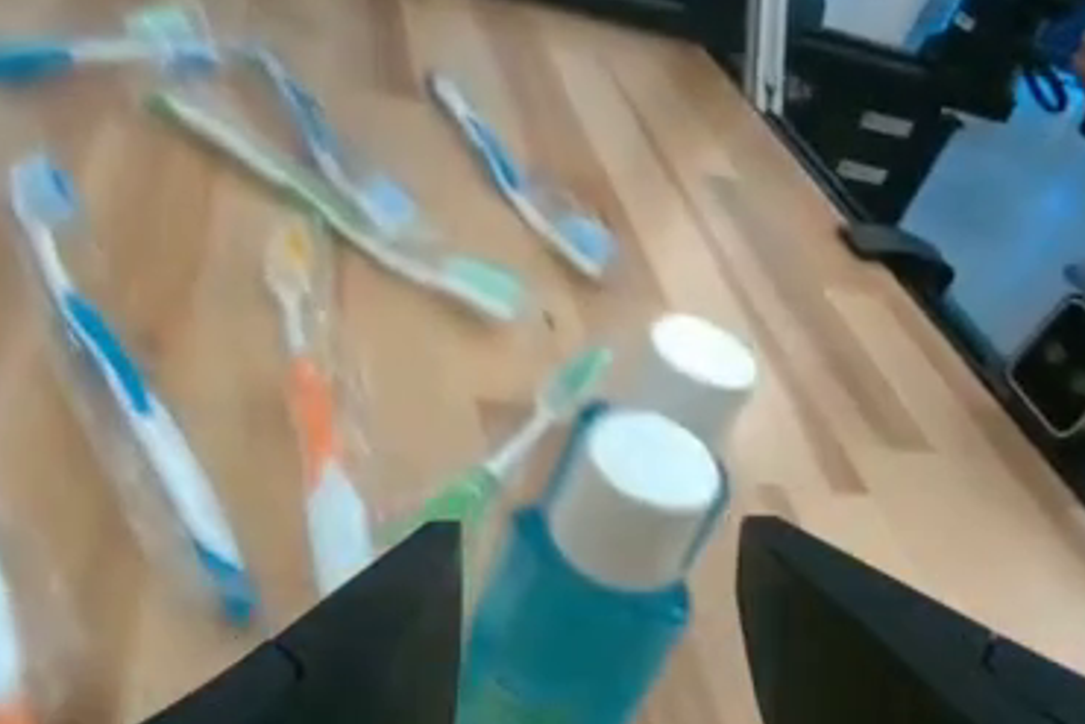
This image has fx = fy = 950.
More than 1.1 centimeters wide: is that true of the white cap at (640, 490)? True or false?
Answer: True
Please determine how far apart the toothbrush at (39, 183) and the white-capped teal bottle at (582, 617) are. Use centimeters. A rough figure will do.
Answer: 24 centimeters
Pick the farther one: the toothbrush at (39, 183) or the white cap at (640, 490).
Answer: The toothbrush
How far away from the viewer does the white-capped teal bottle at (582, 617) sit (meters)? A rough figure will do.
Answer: 0.16 meters
